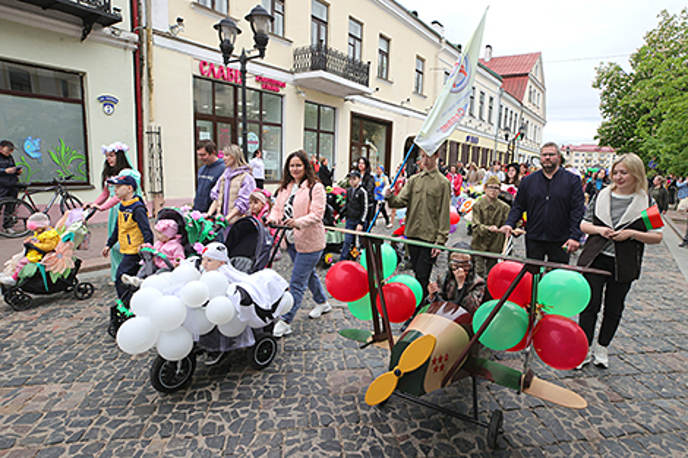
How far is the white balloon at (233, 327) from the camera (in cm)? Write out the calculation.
Edges: (223, 335), (245, 322)
Physical size ≈ 19.5 cm
Size in pixels = sqrt((245 - 223)^2 + (335 - 322)^2) = 26 px
Focal length ≈ 380 px
Distance from the camera = focal length * physical size / size in pixels = 380 * 19.5 / 26 = 285.0 cm
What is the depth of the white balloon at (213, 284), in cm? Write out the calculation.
Edges: (211, 270), (224, 295)
Physical size ≈ 21.1 cm
Size in pixels = sqrt((224 - 211)^2 + (295 - 270)^2) = 28 px
Distance from the camera = focal length * physical size / size in pixels = 380 * 21.1 / 28 = 286.4 cm
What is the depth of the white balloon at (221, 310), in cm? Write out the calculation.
Edges: (204, 310), (235, 310)
Physical size ≈ 22.2 cm
Size in pixels = 235 - 204 = 31 px
Distance from the camera = focal length * physical size / size in pixels = 380 * 22.2 / 31 = 272.1 cm
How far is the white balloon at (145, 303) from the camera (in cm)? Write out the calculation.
Edges: (155, 288), (135, 315)
Physical size ≈ 23.4 cm
Size in pixels = sqrt((155 - 135)^2 + (315 - 288)^2) = 34 px
Distance from the camera = focal length * physical size / size in pixels = 380 * 23.4 / 34 = 261.5 cm
